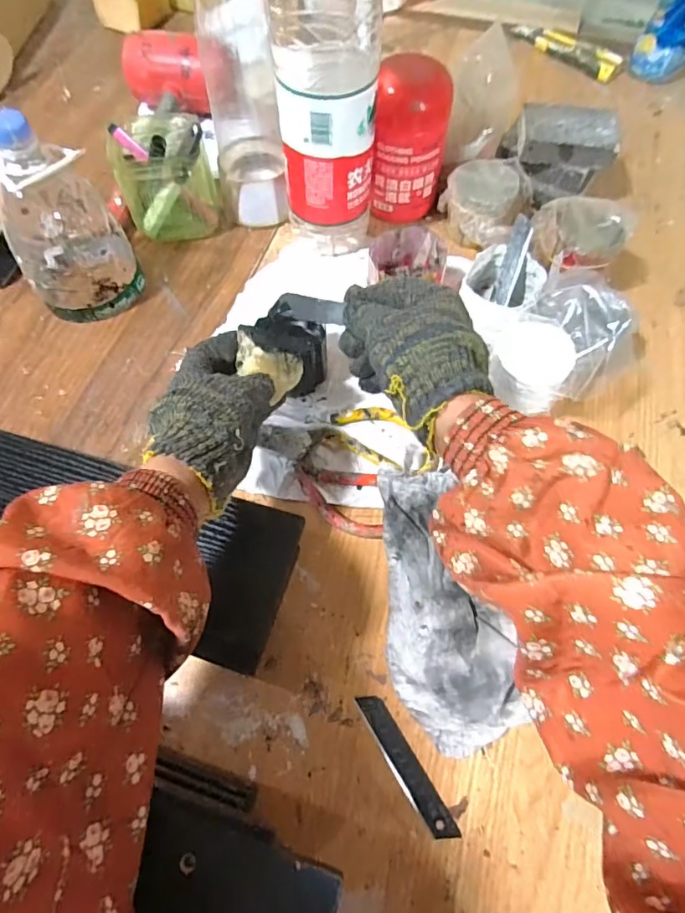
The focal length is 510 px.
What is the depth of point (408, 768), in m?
0.339
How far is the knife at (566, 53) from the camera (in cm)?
71.5
